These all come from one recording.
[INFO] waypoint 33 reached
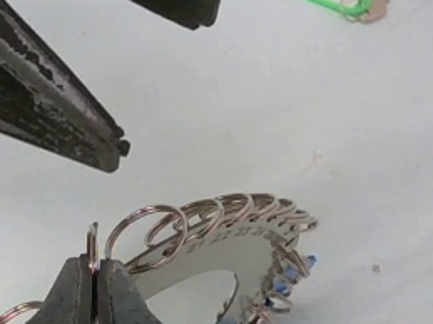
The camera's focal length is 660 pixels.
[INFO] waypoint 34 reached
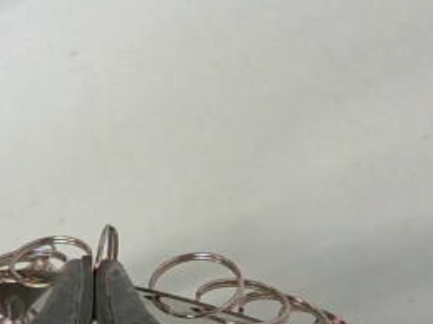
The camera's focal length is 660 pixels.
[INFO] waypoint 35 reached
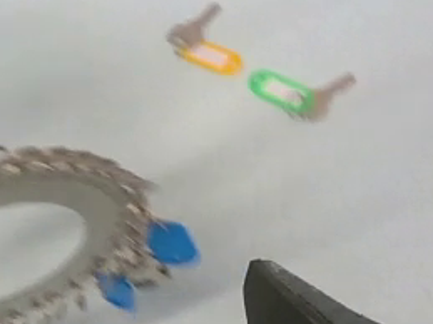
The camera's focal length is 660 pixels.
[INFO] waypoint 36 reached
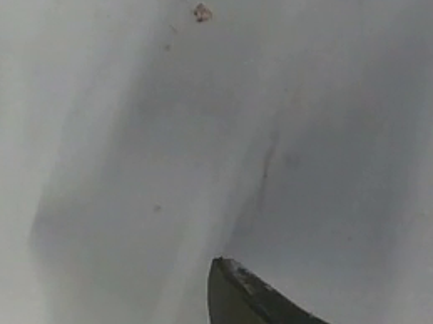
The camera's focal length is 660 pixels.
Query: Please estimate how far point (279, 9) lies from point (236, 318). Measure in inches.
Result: 2.8 inches.
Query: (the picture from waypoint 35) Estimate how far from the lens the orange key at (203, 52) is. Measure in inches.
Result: 20.1 inches.
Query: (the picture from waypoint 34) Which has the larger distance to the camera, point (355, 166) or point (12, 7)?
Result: Point (12, 7).
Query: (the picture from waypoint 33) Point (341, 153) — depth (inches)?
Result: 15.1 inches.
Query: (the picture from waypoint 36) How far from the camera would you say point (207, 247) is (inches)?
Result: 6.4 inches.
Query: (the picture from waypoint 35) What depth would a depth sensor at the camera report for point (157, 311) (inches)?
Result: 15.9 inches.
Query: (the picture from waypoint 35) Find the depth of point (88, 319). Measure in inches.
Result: 15.7 inches.
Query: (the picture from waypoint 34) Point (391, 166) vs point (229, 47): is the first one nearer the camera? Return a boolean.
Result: True
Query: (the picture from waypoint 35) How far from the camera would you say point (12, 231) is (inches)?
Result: 16.8 inches.
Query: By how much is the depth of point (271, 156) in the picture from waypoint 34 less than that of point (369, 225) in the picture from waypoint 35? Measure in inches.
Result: 3.5 inches.
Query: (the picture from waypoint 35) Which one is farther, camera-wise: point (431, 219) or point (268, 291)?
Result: Point (431, 219).
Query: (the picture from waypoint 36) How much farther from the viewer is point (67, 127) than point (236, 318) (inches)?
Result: 1.9 inches.
